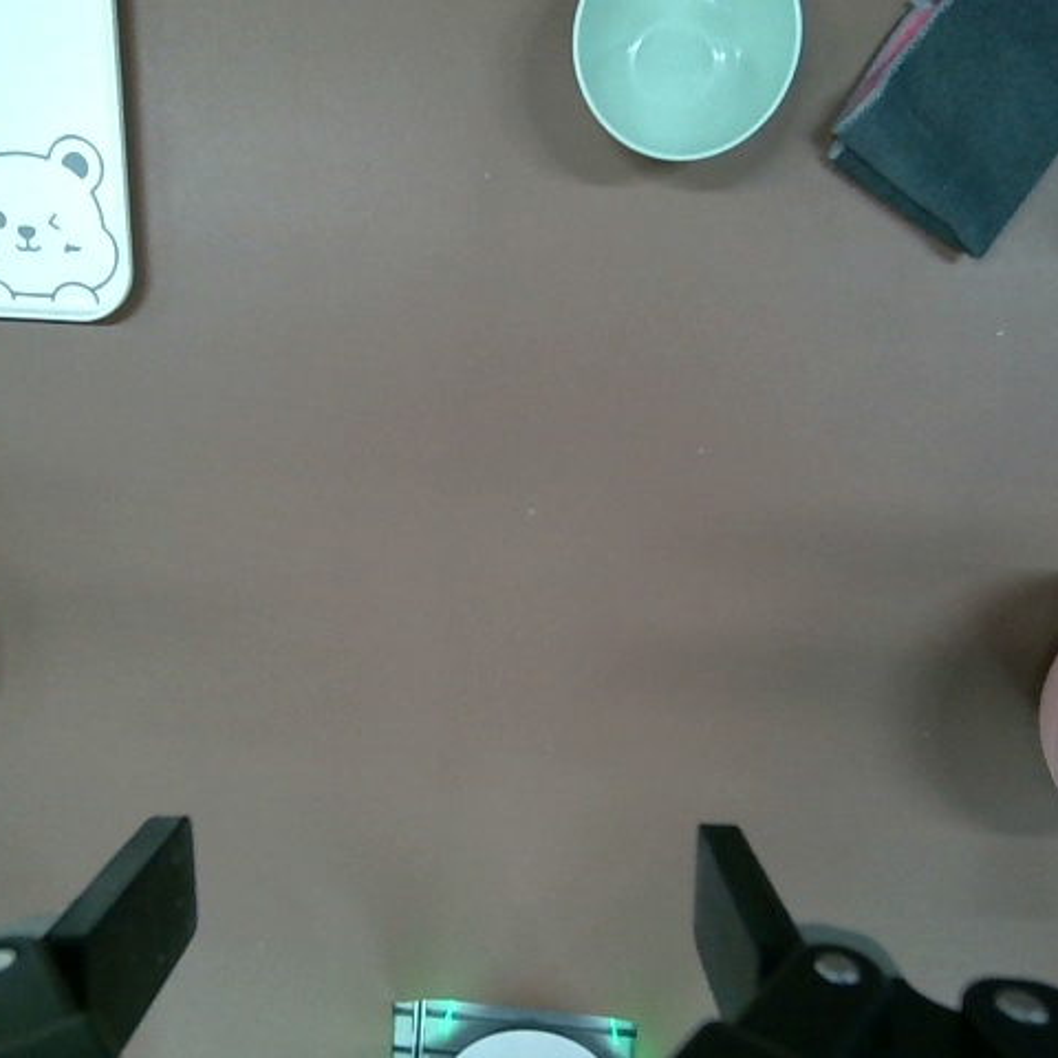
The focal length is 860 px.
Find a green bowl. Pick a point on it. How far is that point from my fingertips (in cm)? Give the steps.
Where the fingertips would meet: at (451, 843), depth ≈ 16.4 cm
Green bowl: at (682, 78), depth ≈ 49.0 cm
Ahead = object depth - fingertip depth = 49.0 - 16.4 = 32.6 cm
Right of the fingertips ≈ 11.2 cm
Down from the fingertips ≈ -32.3 cm
Straight-line distance = √(ahead² + right² + down²) = √(32.6² + 11.2² + (-32.3)²) = 47.2 cm
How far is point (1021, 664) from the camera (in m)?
0.578
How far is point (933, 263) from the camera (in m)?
0.517
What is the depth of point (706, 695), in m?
0.595
